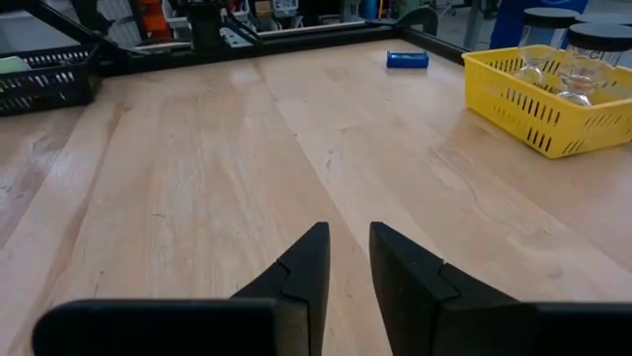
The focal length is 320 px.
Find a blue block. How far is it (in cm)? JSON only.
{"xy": [400, 59], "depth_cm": 48.7}
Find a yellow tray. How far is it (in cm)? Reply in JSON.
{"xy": [565, 129], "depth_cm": 26.1}
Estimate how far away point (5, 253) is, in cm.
22.1
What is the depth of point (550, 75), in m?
0.331
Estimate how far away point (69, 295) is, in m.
0.193
